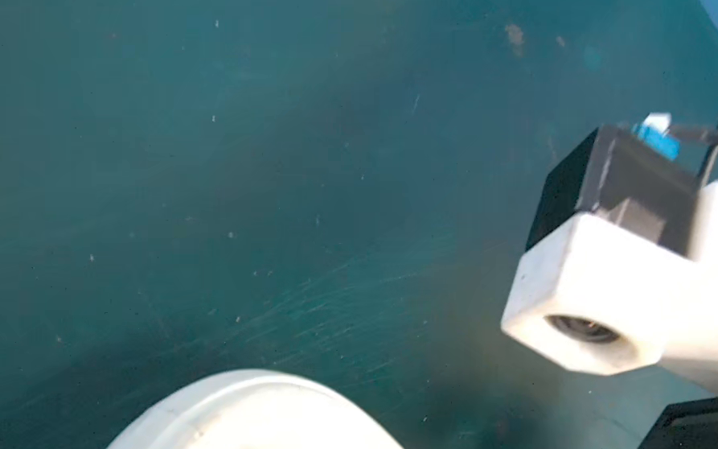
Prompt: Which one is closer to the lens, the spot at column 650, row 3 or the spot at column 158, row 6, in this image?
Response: The spot at column 158, row 6.

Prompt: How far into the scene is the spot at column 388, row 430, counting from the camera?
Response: 18.6 cm.

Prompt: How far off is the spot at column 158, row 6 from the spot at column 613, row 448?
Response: 24.6 cm.

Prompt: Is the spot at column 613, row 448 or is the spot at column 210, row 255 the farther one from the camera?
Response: The spot at column 613, row 448.

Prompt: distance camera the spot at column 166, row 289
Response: 18.0 cm.

